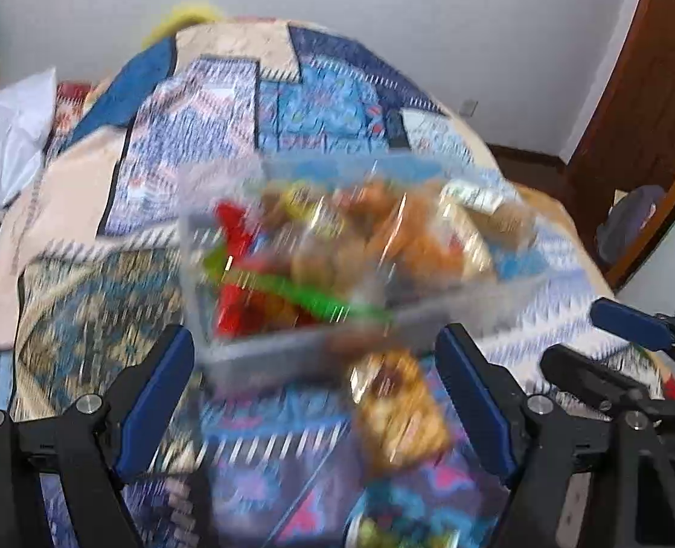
Measured point to point, the yellow-brown snack bag at [399, 414] and the surface at [310, 286] are 9.5 centimetres apart.
The yellow-brown snack bag at [399, 414] sits 20.4 centimetres from the camera.
The camera sees the surface at [310, 286] at a depth of 17.6 centimetres.
The distance separating the surface at [167, 336] and the bed at [86, 227] is roughly 26.8 centimetres.
In camera coordinates, the bed at [86, 227] has a depth of 28.6 centimetres.
The camera is separated from the surface at [167, 336] by 9.9 centimetres.
Going straight from the surface at [586, 194] to the surface at [221, 445] covers 227.0 centimetres.
The estimated depth of the surface at [234, 239] from the camera is 21.3 centimetres.
